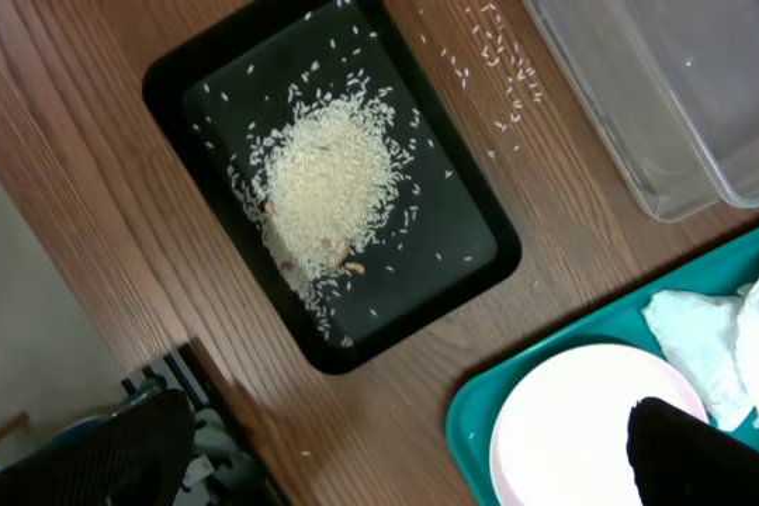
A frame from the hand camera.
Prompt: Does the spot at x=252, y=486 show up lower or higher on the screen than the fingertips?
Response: In the shot, the spot at x=252, y=486 appears lower than the fingertips.

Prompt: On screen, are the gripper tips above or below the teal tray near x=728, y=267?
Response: The gripper tips appear below the teal tray near x=728, y=267 in the photo.

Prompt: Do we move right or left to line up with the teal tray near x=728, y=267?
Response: Should be right.

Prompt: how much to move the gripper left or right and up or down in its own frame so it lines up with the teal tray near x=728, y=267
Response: You'd move 27.2 cm to the right and 11.0 cm down.

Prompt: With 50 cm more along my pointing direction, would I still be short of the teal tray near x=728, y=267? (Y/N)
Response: N

